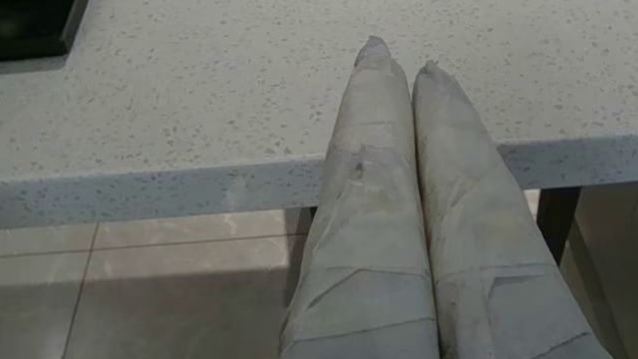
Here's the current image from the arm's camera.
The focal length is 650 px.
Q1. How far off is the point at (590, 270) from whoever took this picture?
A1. 1212 millimeters

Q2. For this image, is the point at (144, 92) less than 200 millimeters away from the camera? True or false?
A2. False

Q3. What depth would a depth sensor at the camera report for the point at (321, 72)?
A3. 366 millimeters

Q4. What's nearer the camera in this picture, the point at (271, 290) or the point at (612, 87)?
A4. The point at (612, 87)

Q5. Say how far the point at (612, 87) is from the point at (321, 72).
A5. 160 millimeters

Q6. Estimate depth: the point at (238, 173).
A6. 323 millimeters

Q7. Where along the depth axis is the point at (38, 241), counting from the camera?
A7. 1435 millimeters

